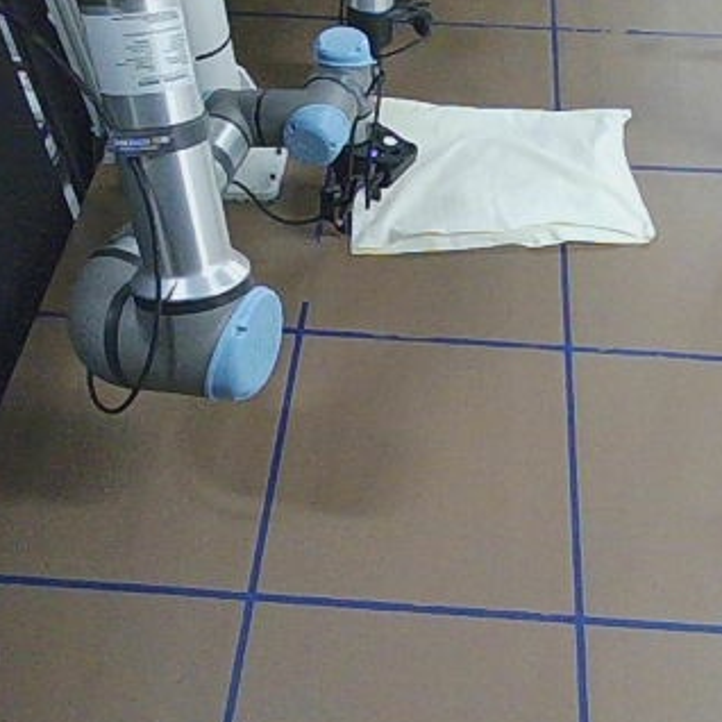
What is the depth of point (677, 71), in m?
1.620
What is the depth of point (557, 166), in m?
1.437
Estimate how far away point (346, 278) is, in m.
1.308
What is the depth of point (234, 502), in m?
1.089
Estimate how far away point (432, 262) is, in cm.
133.1
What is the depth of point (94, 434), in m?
1.149
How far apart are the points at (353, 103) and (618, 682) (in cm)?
78.5
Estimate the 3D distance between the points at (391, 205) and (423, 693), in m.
0.765
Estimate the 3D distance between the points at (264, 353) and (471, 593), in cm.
40.6
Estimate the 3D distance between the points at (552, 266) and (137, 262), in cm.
67.3
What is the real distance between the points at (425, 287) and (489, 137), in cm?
36.0
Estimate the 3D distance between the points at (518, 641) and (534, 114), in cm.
93.8
